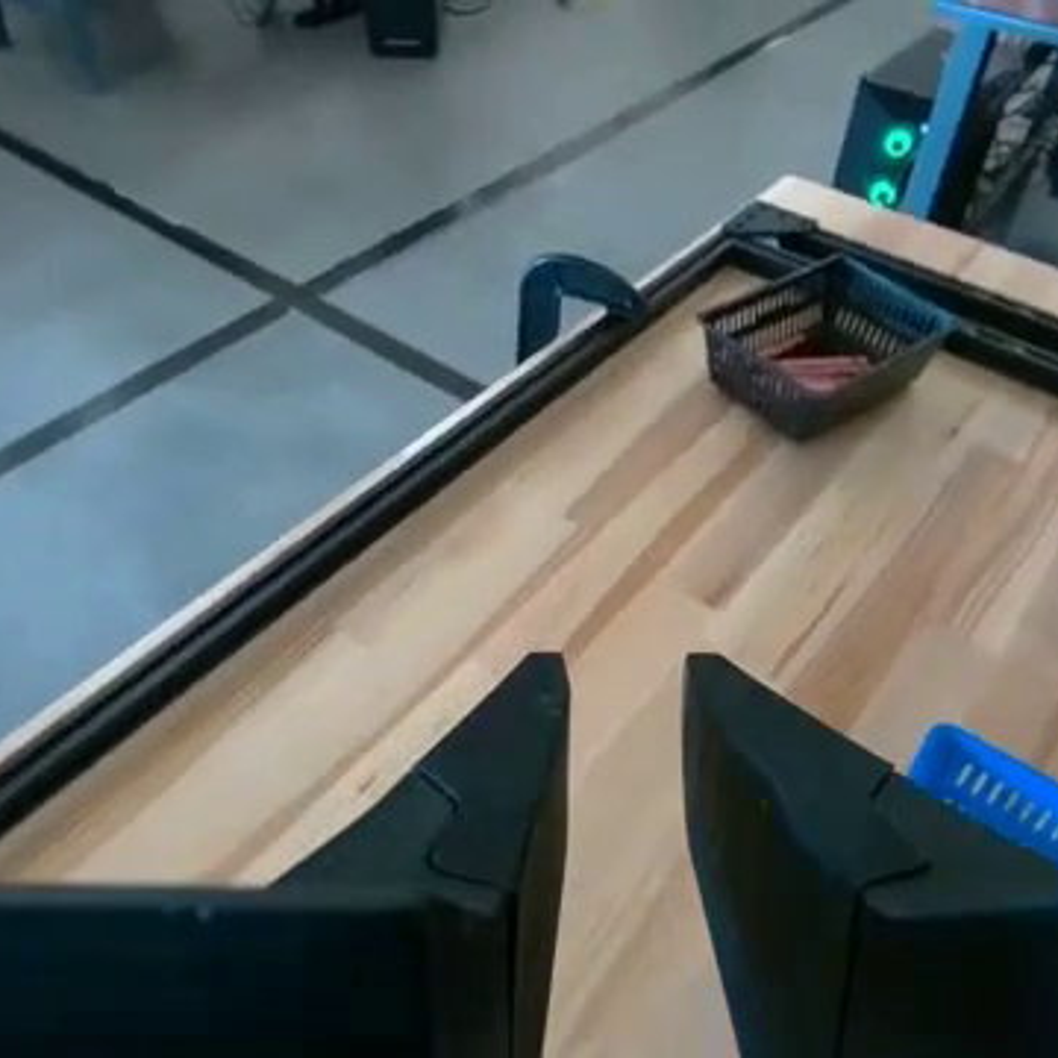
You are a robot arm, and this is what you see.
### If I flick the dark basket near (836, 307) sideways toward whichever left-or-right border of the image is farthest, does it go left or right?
left

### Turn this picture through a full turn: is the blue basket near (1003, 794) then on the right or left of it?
right

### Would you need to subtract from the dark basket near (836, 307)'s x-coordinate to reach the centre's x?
yes

